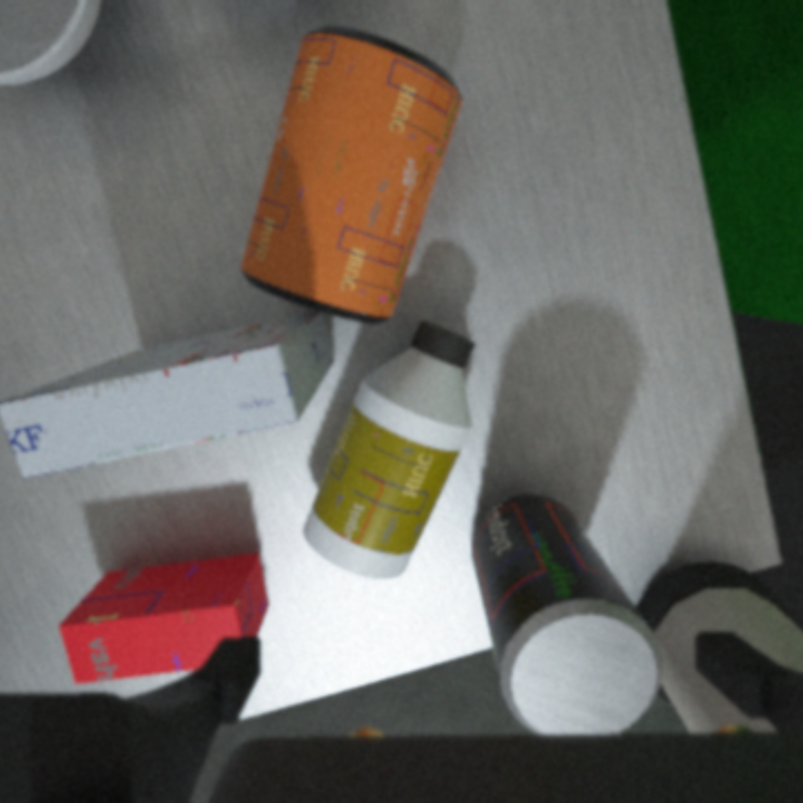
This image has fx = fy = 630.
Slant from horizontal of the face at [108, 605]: 90°
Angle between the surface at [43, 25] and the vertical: 89°
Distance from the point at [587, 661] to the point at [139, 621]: 21.7 cm
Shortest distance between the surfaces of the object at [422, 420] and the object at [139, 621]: 4.3 cm
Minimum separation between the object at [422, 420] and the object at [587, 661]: 3.2 cm
